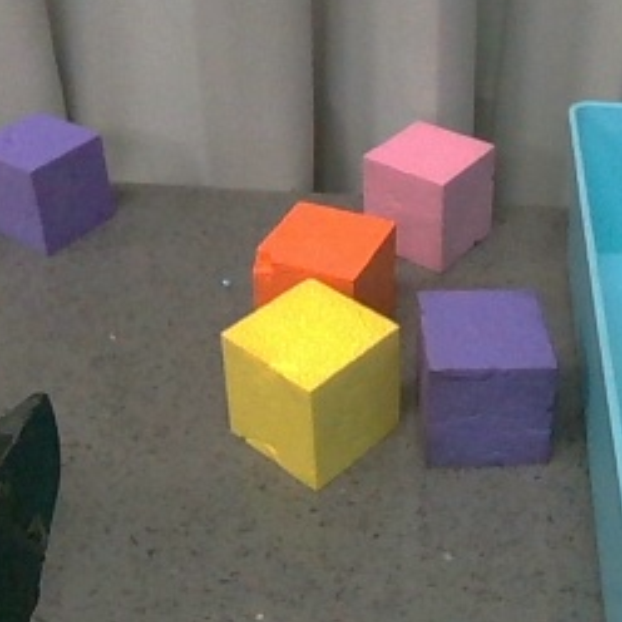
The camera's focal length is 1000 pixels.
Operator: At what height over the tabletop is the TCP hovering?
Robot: To bring its tips level with the tabletop, the hand must descend 27.7 cm.
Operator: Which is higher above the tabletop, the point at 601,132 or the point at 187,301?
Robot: The one that's higher is the point at 601,132.
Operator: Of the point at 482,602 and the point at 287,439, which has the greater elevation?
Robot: The one that's higher is the point at 287,439.
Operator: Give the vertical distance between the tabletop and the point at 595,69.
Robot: Relative to the tabletop, the height of the point at 595,69 is 8.5 cm.
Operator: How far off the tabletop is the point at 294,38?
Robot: Relative to the tabletop, the height of the point at 294,38 is 10.8 cm.
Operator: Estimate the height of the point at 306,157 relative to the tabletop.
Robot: The point at 306,157 is 1.8 cm above the tabletop.
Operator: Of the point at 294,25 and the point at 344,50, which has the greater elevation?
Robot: The one that's higher is the point at 294,25.
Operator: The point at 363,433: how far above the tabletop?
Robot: Relative to the tabletop, the height of the point at 363,433 is 1.5 cm.
